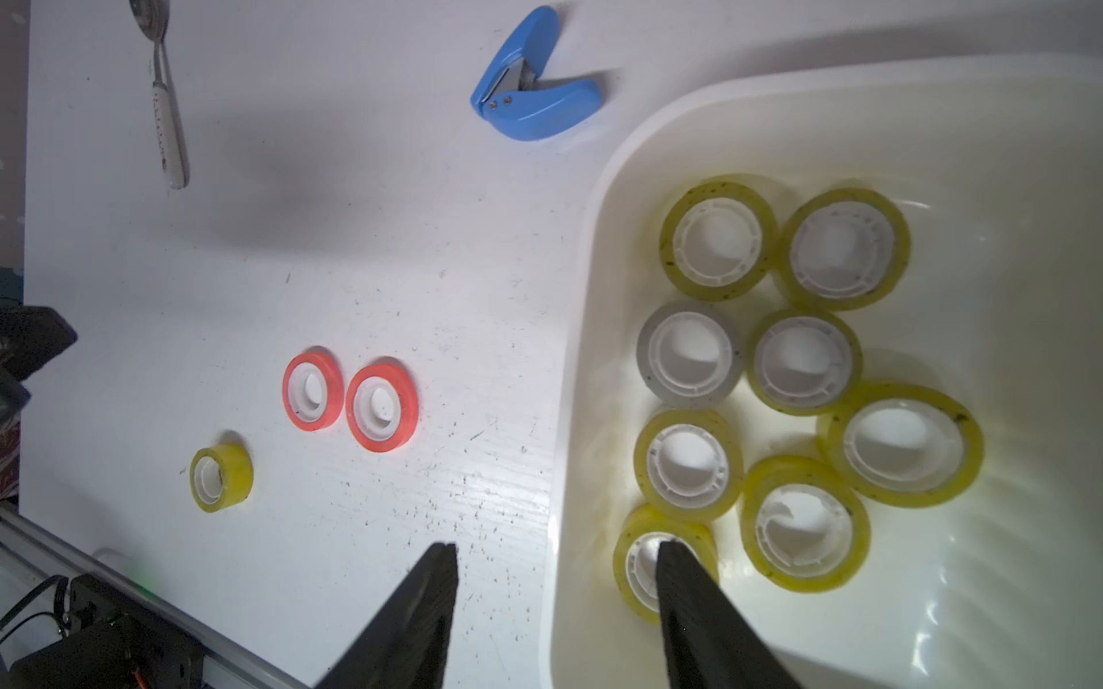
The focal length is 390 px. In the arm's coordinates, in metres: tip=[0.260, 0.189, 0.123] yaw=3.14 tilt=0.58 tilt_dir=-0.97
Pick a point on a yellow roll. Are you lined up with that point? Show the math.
Yellow roll: at (902, 441)
Going straight down, the gripper lands at: (628, 447)
Error right in the image ≈ 0.115 m
Error up in the image ≈ 0.013 m
Image right, in the arm's axes = (cos(yaw), sin(yaw)) = (cos(3.14), sin(3.14)) = (-1.000, 0.002)
Image up, in the arm's axes = (-sin(yaw), cos(yaw)) = (-0.002, -1.000)
Move = error right * image right + error up * image up = 0.115 * (-1.000, 0.002) + 0.013 * (-0.002, -1.000) = (-0.115, -0.013) m
New position = tip + move = (0.260, 0.189) + (-0.115, -0.013) = (0.145, 0.176) m
Distance to move = sqrt((-0.115)^2 + (-0.013)^2) = 0.116 m
Lined up (within 0.02 m)? 0.116 >= 0.02, so no
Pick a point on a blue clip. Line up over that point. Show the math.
Blue clip: at (526, 113)
Going straight down, the gripper lands at: (628, 447)
Error right in the image ≈ -0.047 m
Error up in the image ≈ 0.158 m
Image right, in the arm's axes = (cos(yaw), sin(yaw)) = (cos(3.14), sin(3.14)) = (-1.000, 0.002)
Image up, in the arm's axes = (-sin(yaw), cos(yaw)) = (-0.002, -1.000)
Move = error right * image right + error up * image up = -0.047 * (-1.000, 0.002) + 0.158 * (-0.002, -1.000) = (0.047, -0.158) m
New position = tip + move = (0.260, 0.189) + (0.047, -0.158) = (0.307, 0.031) m
Distance to move = sqrt(0.047^2 + (-0.158)^2) = 0.165 m
Already lined up (within 0.02 m)? 0.165 >= 0.02, so no
